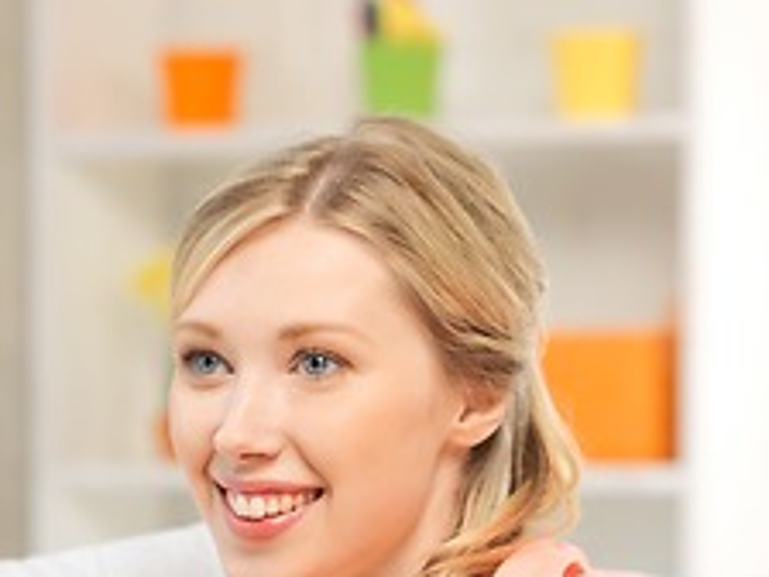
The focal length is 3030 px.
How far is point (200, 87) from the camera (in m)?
3.84
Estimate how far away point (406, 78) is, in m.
3.74
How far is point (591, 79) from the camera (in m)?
3.68
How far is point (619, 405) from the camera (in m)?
3.65
